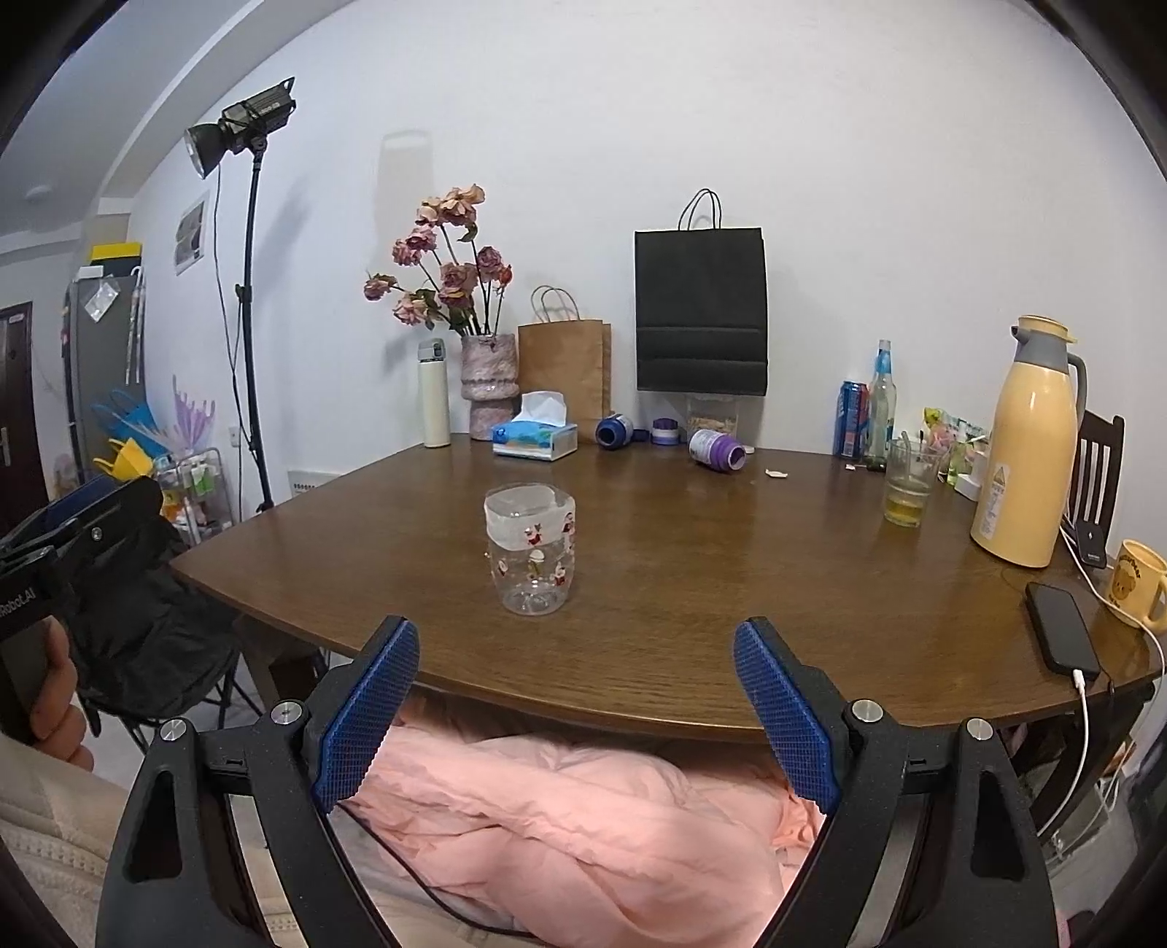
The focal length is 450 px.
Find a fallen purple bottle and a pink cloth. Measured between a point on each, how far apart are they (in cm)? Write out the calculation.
Fallen purple bottle: pixel (719, 449), depth: about 70.2 cm
Pink cloth: pixel (584, 825), depth: about 20.1 cm
Offset in the image plane: about 34.5 cm
Depth offset = 70.2 - 20.1 = 50.1 cm
Total distance = sqrt(offset in the image plane^2 + depth offset^2) = sqrt(34.5^2 + 50.1^2) = 60.8 cm
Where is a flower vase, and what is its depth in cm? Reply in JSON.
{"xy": [489, 383], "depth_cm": 93.3}
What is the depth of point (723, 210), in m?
0.767
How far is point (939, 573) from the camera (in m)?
0.360
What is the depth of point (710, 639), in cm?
30.8
